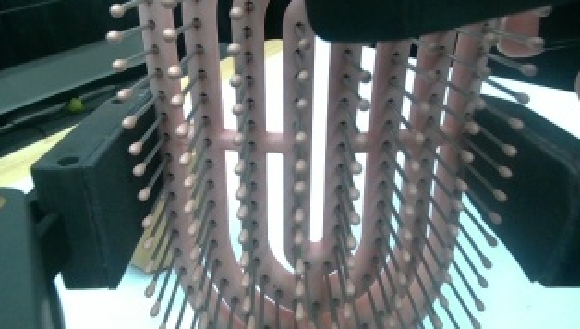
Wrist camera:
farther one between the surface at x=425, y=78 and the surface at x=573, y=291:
The surface at x=573, y=291.
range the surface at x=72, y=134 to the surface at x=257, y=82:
0.039 metres.
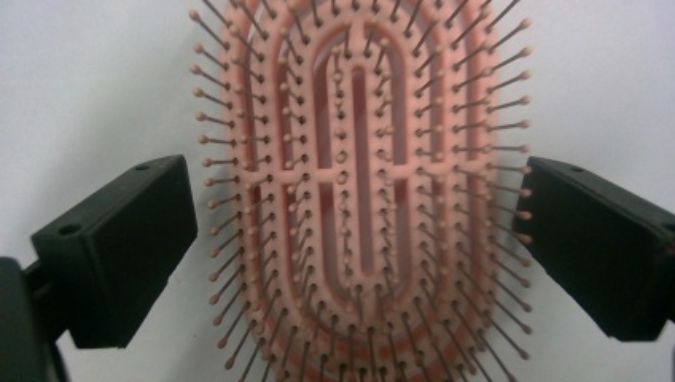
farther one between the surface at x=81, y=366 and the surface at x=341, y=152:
The surface at x=81, y=366.
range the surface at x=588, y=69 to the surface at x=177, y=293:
0.133 metres.
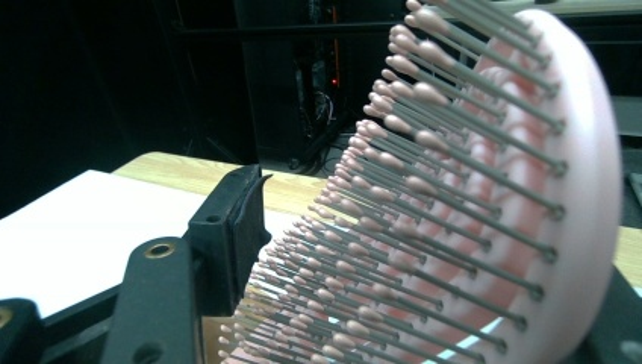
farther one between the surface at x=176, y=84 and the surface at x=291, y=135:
The surface at x=291, y=135.
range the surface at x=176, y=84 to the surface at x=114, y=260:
1.162 metres.
